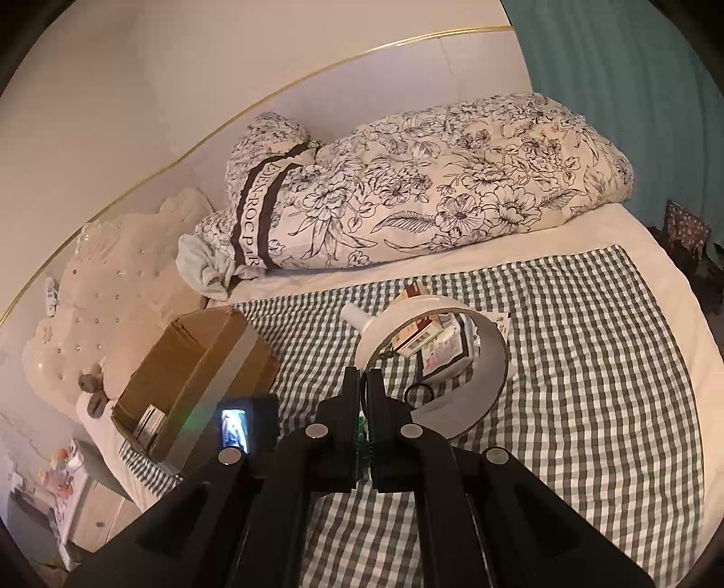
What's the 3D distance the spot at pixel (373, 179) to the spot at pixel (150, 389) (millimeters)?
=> 656 mm
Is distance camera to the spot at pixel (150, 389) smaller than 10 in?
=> no
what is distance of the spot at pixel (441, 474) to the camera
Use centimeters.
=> 6.3 cm
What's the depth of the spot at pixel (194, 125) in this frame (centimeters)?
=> 123.8 cm
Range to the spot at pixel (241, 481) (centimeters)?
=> 6.3 cm
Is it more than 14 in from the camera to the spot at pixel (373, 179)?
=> yes
